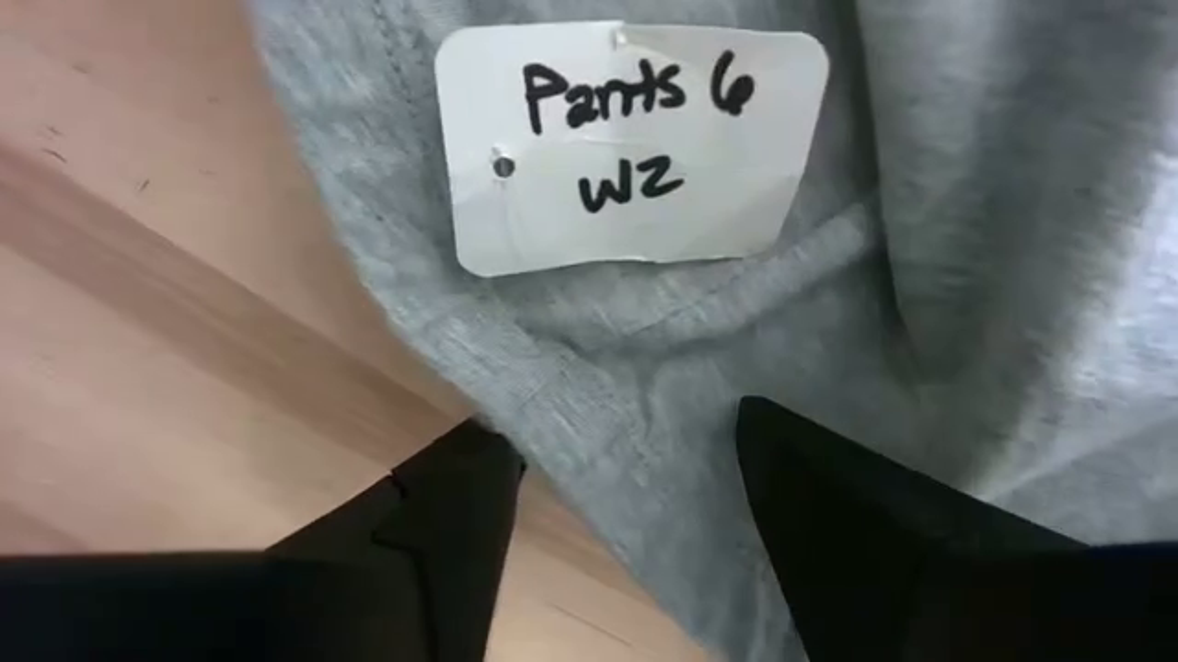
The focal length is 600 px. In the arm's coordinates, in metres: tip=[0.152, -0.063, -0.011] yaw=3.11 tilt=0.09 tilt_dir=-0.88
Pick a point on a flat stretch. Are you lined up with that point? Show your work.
Flat stretch: at (634, 385)
Going straight down, the gripper lands at: (644, 427)
Error right in the picture ≈ -0.001 m
Error up in the picture ≈ 0.008 m
Picture right, in the arm's axes = (cos(yaw), sin(yaw)) = (cos(3.11), sin(3.11)) = (-1.000, 0.032)
Picture up, in the arm's axes = (-sin(yaw), cos(yaw)) = (-0.032, -1.000)
Move = error right · picture right + error up · picture up = -0.001 · (-1.000, 0.032) + 0.008 · (-0.032, -1.000) = (0.001, -0.008) m
New position = tip + move = (0.152, -0.063) + (0.001, -0.008) = (0.153, -0.071) m
Length of the move = √(0.001² + (-0.008)²) = 0.008 m
Lined up (within 0.02 m)? 0.008 < 0.02, so yes
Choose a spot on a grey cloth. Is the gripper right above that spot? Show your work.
Grey cloth: at (739, 331)
Going straight down, the gripper lands at: (644, 427)
Error right in the picture ≈ 0.017 m
Error up in the picture ≈ 0.018 m
Picture right, in the arm's axes = (cos(yaw), sin(yaw)) = (cos(3.11), sin(3.11)) = (-1.000, 0.032)
Picture up, in the arm's axes = (-sin(yaw), cos(yaw)) = (-0.032, -1.000)
Move = error right · picture right + error up · picture up = 0.017 · (-1.000, 0.032) + 0.018 · (-0.032, -1.000) = (-0.018, -0.017) m
New position = tip + move = (0.152, -0.063) + (-0.018, -0.017) = (0.134, -0.080) m
Length of the move = √((-0.018)² + (-0.017)²) = 0.025 m
Lined up (within 0.02 m)? 0.025 ≥ 0.02, so no
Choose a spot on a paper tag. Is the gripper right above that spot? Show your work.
Paper tag: at (628, 136)
Going straight down, the gripper lands at: (644, 427)
Error right in the picture ≈ -0.004 m
Error up in the picture ≈ 0.051 m
Picture right, in the arm's axes = (cos(yaw), sin(yaw)) = (cos(3.11), sin(3.11)) = (-1.000, 0.032)
Picture up, in the arm's axes = (-sin(yaw), cos(yaw)) = (-0.032, -1.000)
Move = error right · picture right + error up · picture up = -0.004 · (-1.000, 0.032) + 0.051 · (-0.032, -1.000) = (0.002, -0.051) m
New position = tip + move = (0.152, -0.063) + (0.002, -0.051) = (0.154, -0.114) m
Length of the move = √(0.002² + (-0.051)²) = 0.051 m
Lined up (within 0.02 m)? 0.051 ≥ 0.02, so no
